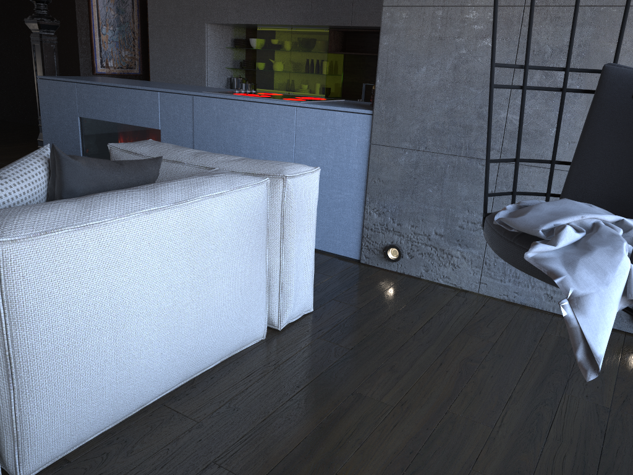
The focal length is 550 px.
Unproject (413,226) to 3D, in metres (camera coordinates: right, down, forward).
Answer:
(0.51, -0.08, 2.86)

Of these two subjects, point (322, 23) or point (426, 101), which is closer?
point (426, 101)

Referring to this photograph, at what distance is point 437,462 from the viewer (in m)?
1.56

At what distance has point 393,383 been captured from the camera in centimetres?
193

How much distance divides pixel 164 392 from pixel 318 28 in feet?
16.1

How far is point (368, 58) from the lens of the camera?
5.99 metres

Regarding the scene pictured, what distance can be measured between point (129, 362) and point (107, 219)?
0.41m

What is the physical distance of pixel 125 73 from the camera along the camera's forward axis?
24.4ft

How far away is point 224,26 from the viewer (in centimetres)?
643

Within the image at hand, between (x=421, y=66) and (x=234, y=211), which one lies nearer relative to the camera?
(x=234, y=211)

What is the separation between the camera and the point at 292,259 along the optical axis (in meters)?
2.19

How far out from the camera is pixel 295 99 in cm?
327

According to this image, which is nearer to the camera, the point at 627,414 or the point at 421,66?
the point at 627,414

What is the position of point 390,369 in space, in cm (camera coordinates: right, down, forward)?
(28, 47, 203)

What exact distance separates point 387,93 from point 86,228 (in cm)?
181

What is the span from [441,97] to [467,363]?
50.0 inches

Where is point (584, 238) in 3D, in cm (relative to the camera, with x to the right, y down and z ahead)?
(56, -1, 114)

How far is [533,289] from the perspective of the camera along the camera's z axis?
260cm

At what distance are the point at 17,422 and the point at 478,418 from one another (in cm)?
133

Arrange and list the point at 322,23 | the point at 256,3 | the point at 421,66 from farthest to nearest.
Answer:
the point at 256,3
the point at 322,23
the point at 421,66

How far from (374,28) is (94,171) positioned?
14.1 feet

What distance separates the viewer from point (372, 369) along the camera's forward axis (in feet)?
6.62

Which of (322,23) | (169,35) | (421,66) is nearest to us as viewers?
(421,66)
